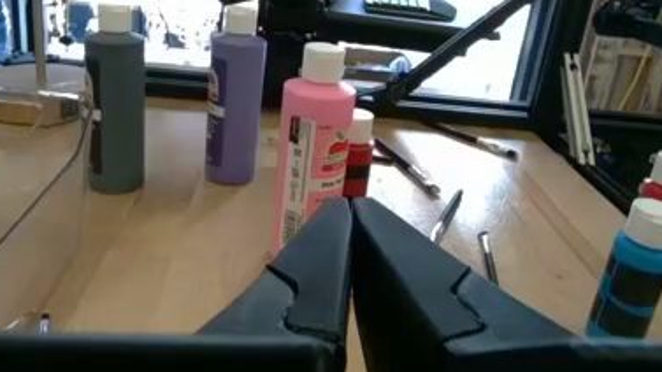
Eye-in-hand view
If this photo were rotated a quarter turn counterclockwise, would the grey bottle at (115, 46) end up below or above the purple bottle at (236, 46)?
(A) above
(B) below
B

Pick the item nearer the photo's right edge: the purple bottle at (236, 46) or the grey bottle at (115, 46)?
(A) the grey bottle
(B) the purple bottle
B

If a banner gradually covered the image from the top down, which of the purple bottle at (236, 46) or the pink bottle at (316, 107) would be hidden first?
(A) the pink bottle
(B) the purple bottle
B

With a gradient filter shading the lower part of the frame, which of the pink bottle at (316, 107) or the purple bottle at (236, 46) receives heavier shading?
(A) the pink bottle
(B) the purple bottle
A

